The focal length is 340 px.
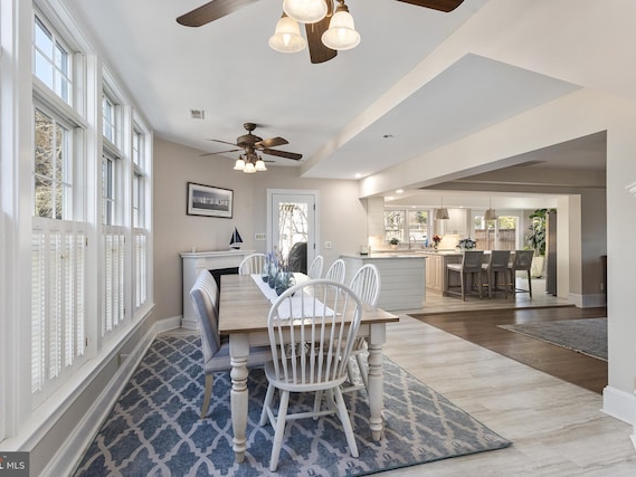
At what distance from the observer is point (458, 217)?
397 inches

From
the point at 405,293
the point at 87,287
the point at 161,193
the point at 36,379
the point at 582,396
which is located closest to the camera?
the point at 36,379

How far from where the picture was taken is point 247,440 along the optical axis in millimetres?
2021

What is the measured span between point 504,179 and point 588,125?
11.2 ft

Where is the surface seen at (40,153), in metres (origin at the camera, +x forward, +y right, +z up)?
(1.76, -1.47, 0.45)

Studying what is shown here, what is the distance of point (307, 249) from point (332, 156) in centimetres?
212

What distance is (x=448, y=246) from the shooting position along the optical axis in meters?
9.53

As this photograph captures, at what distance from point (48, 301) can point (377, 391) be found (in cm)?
184

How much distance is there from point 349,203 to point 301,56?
4.25 m

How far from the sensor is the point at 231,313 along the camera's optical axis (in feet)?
6.79

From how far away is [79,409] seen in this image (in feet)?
6.33

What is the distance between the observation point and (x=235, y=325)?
5.79 ft

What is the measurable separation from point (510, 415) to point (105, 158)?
3.64m

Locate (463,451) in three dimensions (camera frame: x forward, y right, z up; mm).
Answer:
(1931, 814, -1199)

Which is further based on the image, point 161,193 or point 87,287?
point 161,193

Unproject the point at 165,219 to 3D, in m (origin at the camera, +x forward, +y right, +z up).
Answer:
(4.40, -1.99, 0.25)

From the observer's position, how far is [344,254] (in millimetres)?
6374

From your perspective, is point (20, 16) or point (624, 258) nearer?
point (20, 16)

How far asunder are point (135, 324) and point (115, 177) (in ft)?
4.46

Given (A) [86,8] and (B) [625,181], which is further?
(B) [625,181]

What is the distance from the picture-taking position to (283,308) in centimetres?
214

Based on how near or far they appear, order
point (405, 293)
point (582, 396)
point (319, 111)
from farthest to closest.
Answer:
1. point (405, 293)
2. point (319, 111)
3. point (582, 396)

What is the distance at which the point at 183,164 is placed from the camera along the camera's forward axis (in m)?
4.71
